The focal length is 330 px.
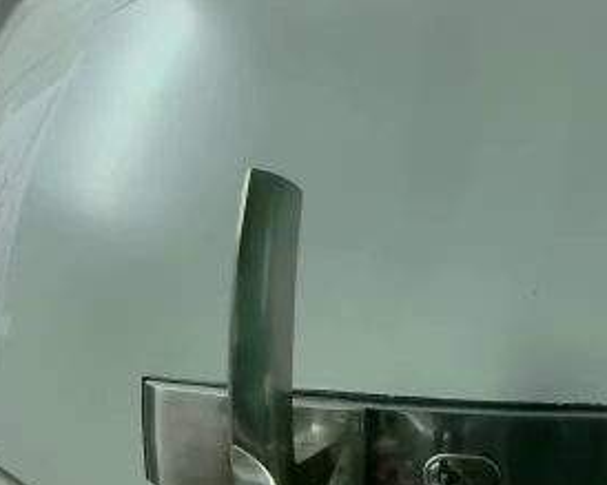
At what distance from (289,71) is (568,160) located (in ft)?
0.640

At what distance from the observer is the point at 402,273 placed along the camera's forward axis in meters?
0.168

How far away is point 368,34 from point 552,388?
0.260 meters

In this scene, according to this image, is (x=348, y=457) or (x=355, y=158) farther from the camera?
(x=355, y=158)

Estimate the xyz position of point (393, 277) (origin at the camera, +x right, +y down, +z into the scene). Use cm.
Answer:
(4.5, 1.7, 16.9)

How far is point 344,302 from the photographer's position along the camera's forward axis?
0.579 feet

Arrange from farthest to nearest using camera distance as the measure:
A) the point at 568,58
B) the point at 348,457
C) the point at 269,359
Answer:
the point at 568,58 → the point at 348,457 → the point at 269,359

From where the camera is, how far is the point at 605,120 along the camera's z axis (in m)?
0.149

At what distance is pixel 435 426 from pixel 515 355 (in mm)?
53

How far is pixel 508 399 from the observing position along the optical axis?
0.406 ft

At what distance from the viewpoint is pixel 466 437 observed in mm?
119

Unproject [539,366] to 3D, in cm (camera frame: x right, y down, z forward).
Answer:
(10.9, 5.5, 12.3)

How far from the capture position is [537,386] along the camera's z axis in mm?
120

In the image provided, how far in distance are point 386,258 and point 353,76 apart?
0.427 ft

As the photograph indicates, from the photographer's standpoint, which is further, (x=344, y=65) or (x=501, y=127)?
(x=344, y=65)

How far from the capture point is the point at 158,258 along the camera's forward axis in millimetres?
245

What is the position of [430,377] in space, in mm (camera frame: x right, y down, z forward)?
(58, 64, 144)

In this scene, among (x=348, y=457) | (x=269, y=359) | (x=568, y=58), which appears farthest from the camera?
(x=568, y=58)

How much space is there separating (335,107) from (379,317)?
5.42 inches

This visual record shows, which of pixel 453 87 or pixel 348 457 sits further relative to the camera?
pixel 453 87

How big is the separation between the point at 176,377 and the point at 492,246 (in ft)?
0.664

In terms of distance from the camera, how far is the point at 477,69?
0.634ft

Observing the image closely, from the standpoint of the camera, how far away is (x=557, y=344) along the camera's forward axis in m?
0.122
